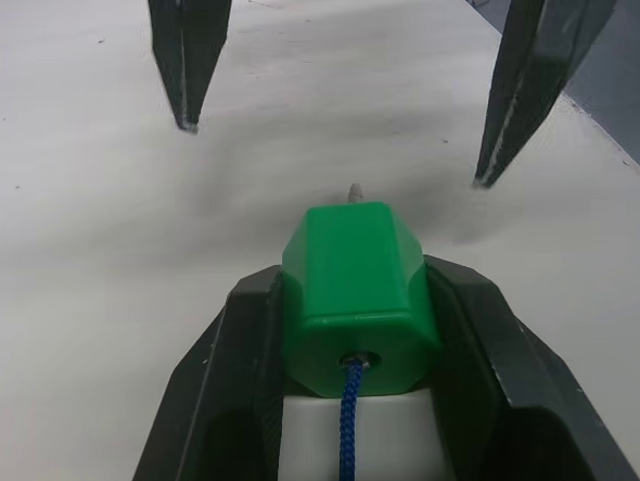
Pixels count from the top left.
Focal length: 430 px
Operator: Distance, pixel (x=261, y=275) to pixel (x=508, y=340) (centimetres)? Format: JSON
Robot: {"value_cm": 4.6}
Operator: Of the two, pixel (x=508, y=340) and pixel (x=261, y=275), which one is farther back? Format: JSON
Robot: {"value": "pixel (x=261, y=275)"}
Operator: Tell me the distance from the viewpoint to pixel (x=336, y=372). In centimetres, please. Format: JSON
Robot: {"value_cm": 8.1}
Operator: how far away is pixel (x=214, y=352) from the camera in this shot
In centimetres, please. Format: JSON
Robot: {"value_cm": 6.6}
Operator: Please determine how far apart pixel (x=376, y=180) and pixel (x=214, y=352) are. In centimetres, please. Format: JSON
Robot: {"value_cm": 8.3}
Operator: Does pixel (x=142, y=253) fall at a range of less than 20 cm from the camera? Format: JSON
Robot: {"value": true}
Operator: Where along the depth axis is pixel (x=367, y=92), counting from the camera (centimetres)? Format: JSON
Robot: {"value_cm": 17.0}
